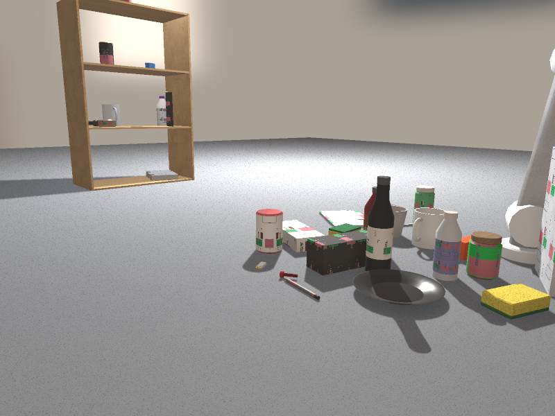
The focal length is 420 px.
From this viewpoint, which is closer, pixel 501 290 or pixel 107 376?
pixel 107 376

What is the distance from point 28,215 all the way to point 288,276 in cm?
108.3

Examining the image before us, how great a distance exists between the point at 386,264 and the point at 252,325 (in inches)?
15.34

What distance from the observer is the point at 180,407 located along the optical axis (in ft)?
1.760

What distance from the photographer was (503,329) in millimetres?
744

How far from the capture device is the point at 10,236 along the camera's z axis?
1262mm

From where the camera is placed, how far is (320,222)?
4.830 ft

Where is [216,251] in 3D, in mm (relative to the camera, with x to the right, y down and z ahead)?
(-168, 119, 1151)

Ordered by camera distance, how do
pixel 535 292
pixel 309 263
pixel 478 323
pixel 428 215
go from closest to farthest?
pixel 478 323
pixel 535 292
pixel 309 263
pixel 428 215

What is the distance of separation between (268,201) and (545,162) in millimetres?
1060

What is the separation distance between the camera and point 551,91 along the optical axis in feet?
3.396

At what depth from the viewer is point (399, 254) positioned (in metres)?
1.148

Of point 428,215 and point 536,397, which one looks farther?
point 428,215

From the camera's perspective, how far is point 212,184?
2.268 meters

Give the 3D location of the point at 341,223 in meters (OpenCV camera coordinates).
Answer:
(0.218, 0.053, 1.428)

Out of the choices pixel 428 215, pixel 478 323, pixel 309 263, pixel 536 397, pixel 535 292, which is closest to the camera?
pixel 536 397

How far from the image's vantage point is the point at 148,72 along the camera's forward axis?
224.4 centimetres

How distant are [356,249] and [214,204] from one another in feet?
2.867

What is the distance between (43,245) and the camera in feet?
3.892

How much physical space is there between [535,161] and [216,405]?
3.191 ft

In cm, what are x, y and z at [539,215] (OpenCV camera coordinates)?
(65.8, 2.0, 105.4)

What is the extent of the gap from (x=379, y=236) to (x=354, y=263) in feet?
0.339

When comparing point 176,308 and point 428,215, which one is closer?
point 176,308
